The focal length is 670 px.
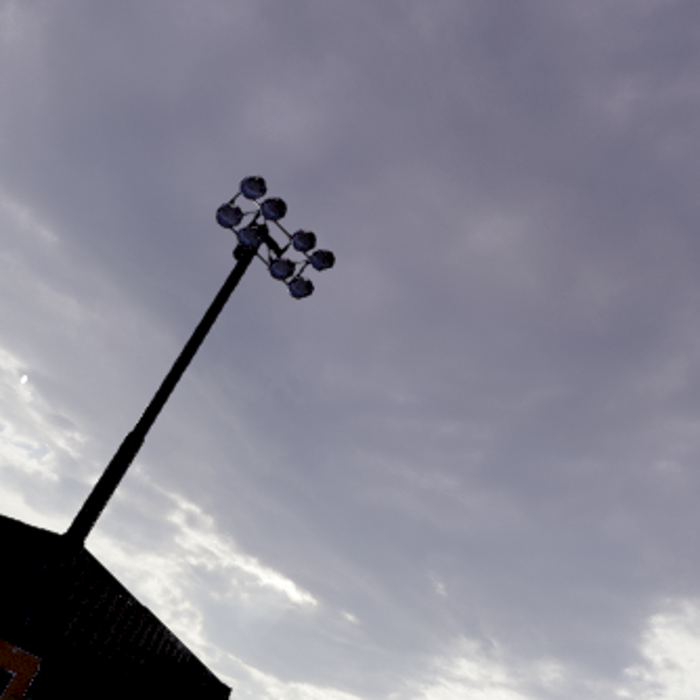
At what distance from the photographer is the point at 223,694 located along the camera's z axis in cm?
1034

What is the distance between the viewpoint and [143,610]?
7.10 metres

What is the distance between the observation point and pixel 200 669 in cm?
912

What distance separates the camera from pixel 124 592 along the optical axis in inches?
261

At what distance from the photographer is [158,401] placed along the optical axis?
1303cm
